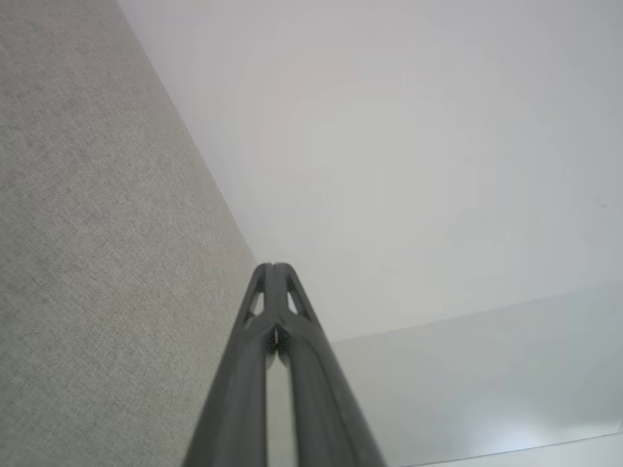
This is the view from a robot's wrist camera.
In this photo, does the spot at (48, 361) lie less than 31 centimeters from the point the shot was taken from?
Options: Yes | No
Yes

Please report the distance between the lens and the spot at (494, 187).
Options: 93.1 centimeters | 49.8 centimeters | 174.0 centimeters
49.8 centimeters

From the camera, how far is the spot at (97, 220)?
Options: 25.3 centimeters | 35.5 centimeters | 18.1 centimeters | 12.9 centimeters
18.1 centimeters

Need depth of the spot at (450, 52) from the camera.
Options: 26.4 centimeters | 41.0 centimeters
41.0 centimeters

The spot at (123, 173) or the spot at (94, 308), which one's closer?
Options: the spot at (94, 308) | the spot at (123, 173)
the spot at (94, 308)

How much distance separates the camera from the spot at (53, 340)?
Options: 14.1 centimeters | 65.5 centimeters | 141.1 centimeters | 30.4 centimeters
14.1 centimeters

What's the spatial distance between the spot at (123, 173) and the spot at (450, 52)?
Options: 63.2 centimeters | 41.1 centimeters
41.1 centimeters

